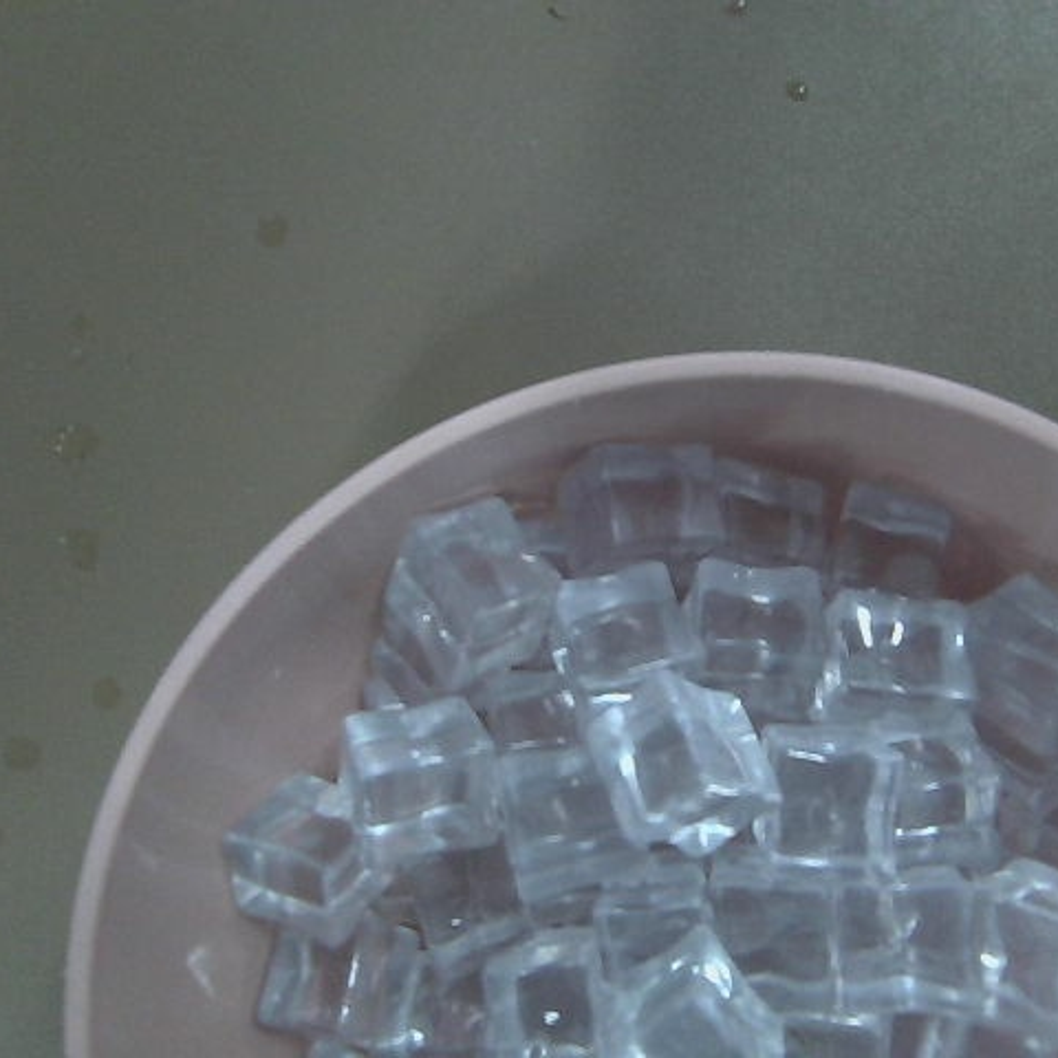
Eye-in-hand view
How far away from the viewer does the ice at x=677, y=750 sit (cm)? 17.8 cm
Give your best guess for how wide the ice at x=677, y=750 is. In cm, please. 2.7 cm
